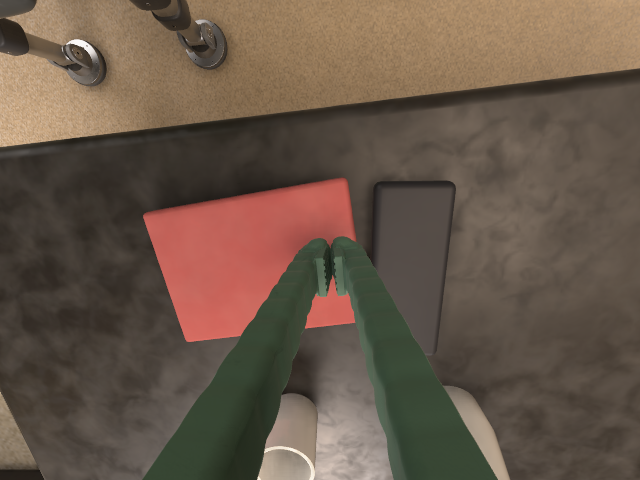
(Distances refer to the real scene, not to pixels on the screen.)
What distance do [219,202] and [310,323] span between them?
6.45 inches

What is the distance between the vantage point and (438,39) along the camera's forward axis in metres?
0.590

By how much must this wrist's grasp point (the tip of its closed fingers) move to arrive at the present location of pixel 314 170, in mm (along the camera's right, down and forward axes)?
(-16, -92, 45)

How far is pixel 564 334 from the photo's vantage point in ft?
1.011

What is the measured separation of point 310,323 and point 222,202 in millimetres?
162

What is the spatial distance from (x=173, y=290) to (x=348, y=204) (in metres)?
0.218

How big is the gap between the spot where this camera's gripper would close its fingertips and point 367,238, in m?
0.077

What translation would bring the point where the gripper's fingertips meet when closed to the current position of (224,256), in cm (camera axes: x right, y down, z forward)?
(-11.3, -0.1, 5.0)

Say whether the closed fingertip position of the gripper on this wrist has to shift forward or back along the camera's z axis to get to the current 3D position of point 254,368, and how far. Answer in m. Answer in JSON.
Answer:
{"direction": "back", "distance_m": 0.141}

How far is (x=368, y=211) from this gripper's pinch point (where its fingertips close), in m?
0.084

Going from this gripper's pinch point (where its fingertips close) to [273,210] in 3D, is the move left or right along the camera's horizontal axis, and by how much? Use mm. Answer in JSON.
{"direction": "left", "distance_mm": 57}

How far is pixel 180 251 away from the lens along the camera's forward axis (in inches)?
11.21

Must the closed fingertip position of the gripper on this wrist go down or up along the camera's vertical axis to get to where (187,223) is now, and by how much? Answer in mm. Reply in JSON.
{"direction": "up", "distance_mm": 36}

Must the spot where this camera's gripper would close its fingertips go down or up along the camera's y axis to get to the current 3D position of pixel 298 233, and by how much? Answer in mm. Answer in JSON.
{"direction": "up", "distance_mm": 26}

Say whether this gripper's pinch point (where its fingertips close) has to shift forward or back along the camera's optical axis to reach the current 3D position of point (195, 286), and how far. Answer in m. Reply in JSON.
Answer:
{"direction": "forward", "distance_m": 0.062}

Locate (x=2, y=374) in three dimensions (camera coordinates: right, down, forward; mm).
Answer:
(-460, 195, 381)

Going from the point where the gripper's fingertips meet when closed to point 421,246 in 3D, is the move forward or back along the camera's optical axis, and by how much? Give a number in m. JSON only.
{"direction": "forward", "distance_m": 0.037}

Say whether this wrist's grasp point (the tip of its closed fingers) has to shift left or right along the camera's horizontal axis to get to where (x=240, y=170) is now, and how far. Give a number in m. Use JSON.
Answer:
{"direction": "left", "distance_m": 0.096}

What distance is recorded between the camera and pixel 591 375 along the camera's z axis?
1.050 ft

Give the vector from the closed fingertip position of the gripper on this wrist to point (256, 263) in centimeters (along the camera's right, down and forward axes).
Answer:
(-7.8, 0.6, 5.0)
